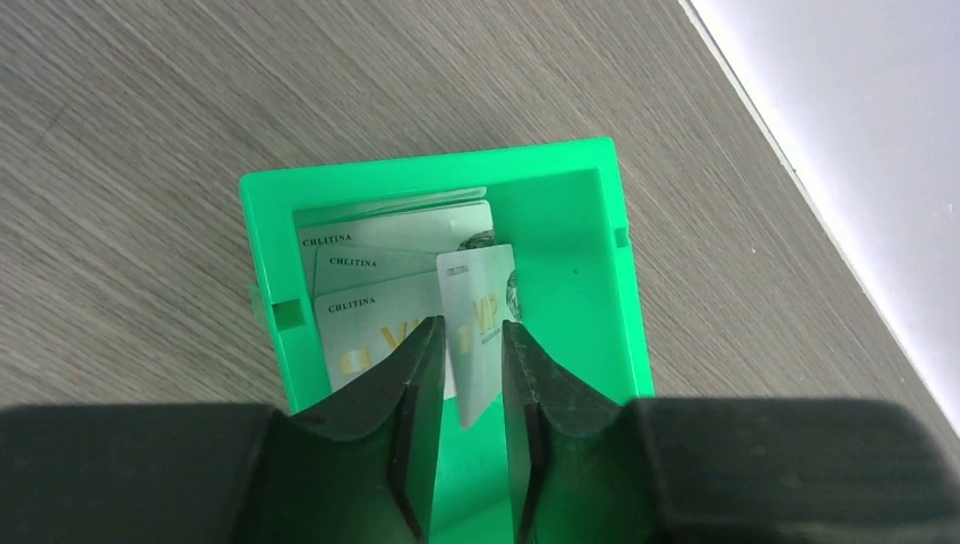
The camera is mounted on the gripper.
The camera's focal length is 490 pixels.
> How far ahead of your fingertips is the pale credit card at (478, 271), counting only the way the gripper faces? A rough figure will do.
4 cm or so.
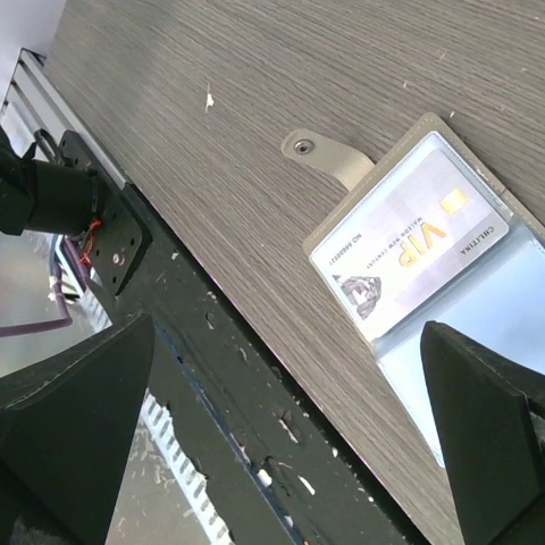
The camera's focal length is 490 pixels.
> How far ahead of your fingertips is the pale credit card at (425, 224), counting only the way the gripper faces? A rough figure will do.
9 cm or so.
